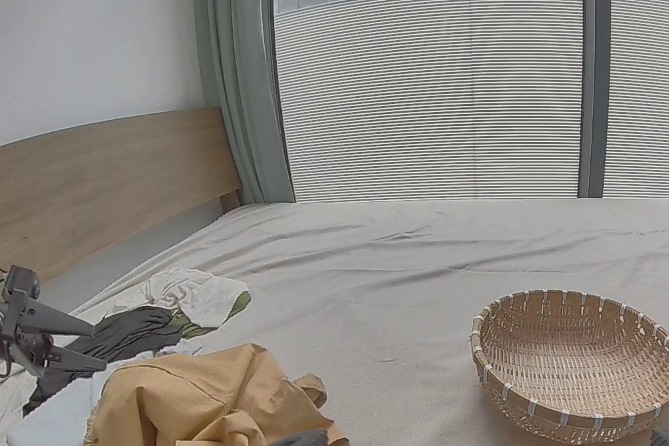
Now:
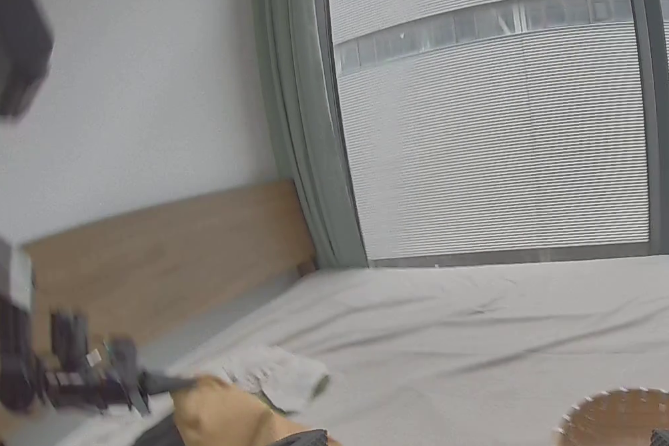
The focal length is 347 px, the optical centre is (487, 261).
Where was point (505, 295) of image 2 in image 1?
[432, 225]
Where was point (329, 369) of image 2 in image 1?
[250, 287]
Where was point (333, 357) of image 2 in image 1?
[254, 277]
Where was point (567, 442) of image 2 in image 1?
[487, 331]
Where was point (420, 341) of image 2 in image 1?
[345, 262]
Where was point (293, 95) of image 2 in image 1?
[227, 19]
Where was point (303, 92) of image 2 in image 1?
[238, 17]
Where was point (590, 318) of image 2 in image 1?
[515, 244]
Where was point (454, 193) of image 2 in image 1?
[387, 128]
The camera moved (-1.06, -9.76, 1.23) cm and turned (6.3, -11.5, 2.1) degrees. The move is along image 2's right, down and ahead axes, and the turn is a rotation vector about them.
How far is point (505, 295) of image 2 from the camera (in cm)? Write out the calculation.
Match in image 1: (432, 225)
Lens distortion: small
Without the rotation = (432, 225) rotated by (-6.3, 11.5, -2.1) degrees = (502, 264)
Disparity in y = 264 - 295 = -31 px
Pixels from centre = 264 - 261 = 3 px
Depth = (focal length × move down - pixels from centre × move ahead) / disparity = (347 × (-9.76) - 3 × 1.23) / (-31) = (-3386.72 - 3.69) / (-31) = -3390.41 / (-31) = 109.4 cm
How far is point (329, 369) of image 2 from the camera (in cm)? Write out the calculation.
Match in image 1: (250, 287)
Lens distortion: too large to triangulate
Depth ≈ 78.4 cm
